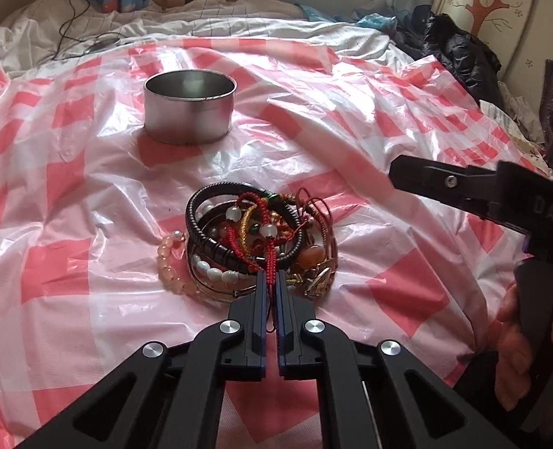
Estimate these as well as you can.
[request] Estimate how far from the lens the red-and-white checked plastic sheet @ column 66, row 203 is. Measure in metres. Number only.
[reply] 0.154
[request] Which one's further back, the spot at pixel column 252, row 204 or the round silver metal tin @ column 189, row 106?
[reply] round silver metal tin @ column 189, row 106
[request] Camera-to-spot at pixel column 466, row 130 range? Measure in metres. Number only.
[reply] 0.456
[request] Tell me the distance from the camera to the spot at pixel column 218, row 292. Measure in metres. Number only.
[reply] 0.139
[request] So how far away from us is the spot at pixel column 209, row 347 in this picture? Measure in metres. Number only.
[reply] 0.066
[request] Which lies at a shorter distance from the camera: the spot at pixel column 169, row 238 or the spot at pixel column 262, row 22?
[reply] spot at pixel column 169, row 238
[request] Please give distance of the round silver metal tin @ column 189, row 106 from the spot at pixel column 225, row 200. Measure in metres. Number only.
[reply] 0.091
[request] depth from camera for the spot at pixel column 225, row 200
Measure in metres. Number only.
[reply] 0.185
